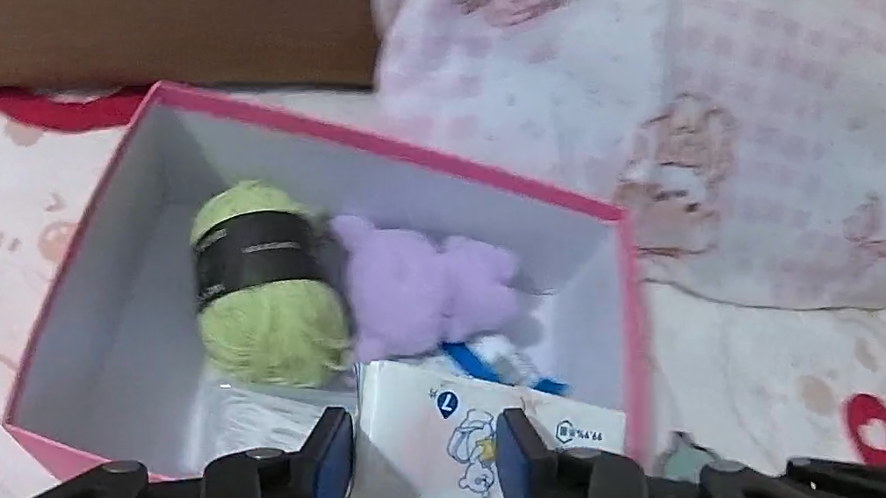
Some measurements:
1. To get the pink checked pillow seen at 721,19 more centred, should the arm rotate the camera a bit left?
no
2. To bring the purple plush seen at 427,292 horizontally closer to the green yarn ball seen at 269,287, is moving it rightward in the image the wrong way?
yes
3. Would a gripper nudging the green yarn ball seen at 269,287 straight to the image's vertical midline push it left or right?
right
